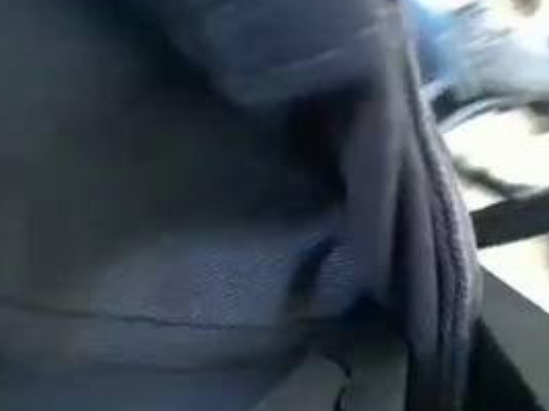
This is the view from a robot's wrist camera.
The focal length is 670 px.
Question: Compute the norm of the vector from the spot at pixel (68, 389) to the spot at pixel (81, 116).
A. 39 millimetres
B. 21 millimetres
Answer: A

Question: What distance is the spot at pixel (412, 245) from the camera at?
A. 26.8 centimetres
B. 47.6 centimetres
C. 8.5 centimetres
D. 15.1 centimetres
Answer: C

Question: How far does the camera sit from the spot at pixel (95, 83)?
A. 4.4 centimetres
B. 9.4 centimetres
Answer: B

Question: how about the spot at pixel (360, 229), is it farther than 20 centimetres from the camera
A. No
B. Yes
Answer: A

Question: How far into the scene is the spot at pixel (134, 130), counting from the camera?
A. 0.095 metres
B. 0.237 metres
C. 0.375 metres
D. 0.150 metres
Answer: A

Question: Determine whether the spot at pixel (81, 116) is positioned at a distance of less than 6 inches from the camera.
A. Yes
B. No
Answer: A

